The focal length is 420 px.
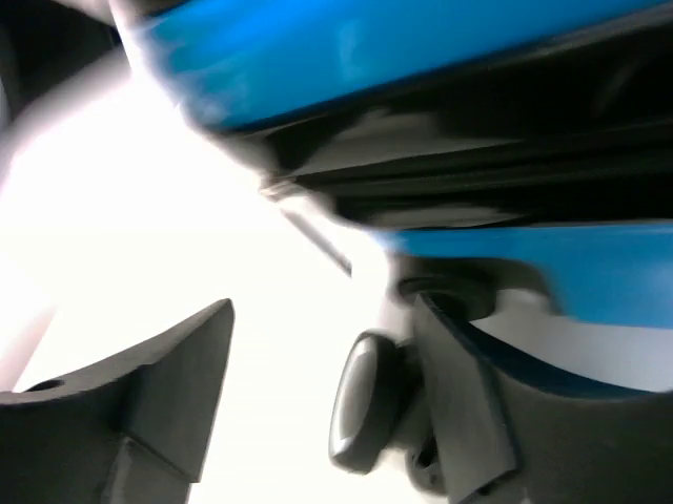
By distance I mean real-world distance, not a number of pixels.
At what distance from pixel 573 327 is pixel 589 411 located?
14.1cm

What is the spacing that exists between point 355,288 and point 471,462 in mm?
164

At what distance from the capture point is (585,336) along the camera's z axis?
168 mm

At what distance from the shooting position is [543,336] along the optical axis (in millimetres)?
177

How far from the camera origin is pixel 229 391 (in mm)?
283

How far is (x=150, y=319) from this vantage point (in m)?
0.40

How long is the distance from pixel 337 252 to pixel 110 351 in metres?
0.28

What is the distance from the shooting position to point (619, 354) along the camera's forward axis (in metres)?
0.16

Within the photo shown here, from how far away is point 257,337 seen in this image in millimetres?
291

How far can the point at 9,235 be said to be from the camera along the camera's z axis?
540mm

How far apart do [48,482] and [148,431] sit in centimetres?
2.6

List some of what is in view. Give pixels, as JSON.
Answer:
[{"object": "blue shell", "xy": [421, 47]}]

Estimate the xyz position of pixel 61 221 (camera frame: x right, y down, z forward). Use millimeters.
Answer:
(-388, -48, 576)

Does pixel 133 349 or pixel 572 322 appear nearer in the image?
pixel 133 349

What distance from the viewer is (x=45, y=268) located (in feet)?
1.87

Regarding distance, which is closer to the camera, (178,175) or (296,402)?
(296,402)

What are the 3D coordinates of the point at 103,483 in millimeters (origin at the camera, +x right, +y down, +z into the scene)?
(-41, 40, 71)

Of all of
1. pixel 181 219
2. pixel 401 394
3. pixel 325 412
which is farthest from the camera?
pixel 181 219
